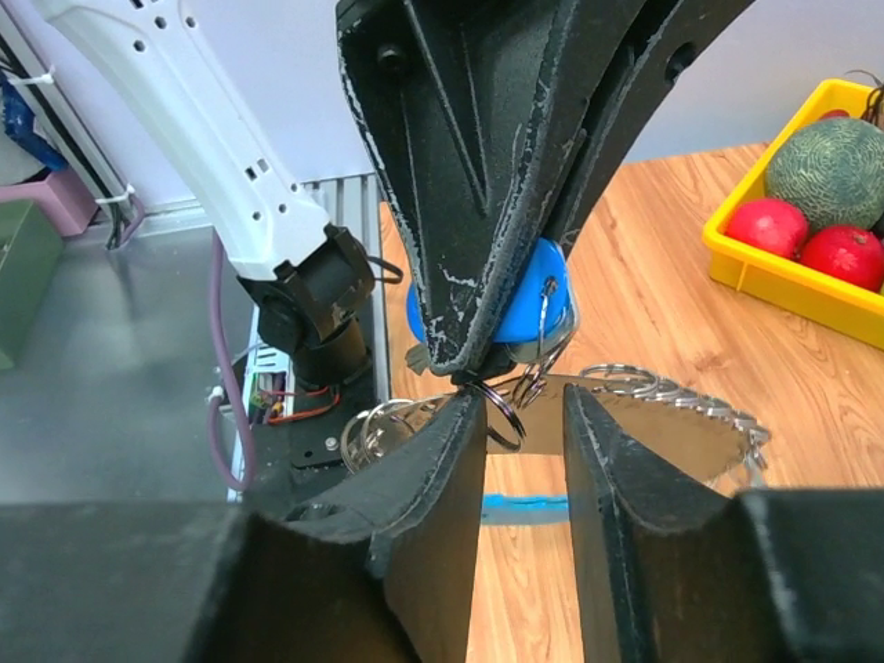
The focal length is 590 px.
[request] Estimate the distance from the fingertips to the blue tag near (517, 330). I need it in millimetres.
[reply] 32 millimetres.
